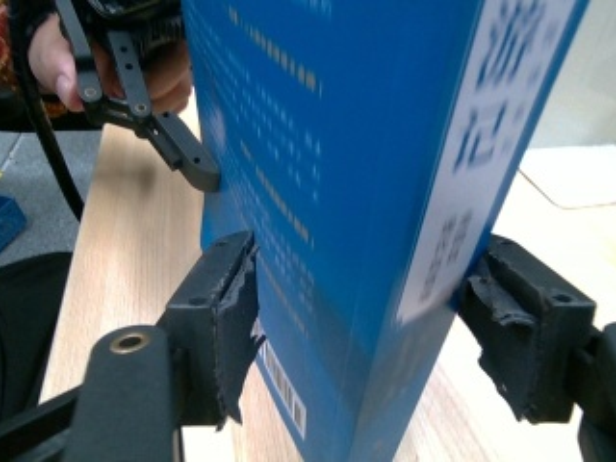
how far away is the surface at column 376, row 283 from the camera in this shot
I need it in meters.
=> Somewhere near 0.088 m.
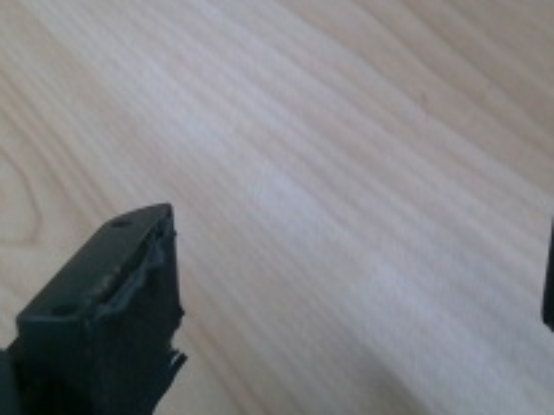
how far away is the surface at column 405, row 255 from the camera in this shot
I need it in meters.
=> Somewhere near 0.143 m.
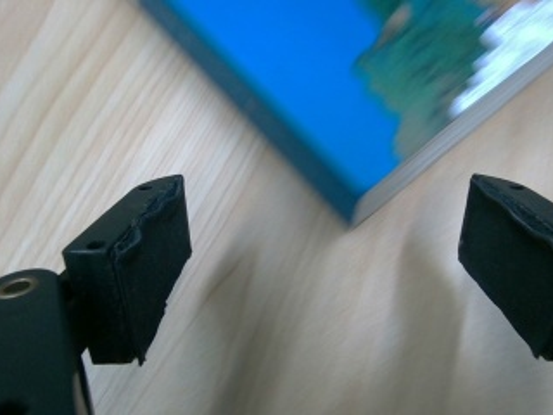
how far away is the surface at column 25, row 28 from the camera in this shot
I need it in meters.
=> Somewhere near 0.156 m.
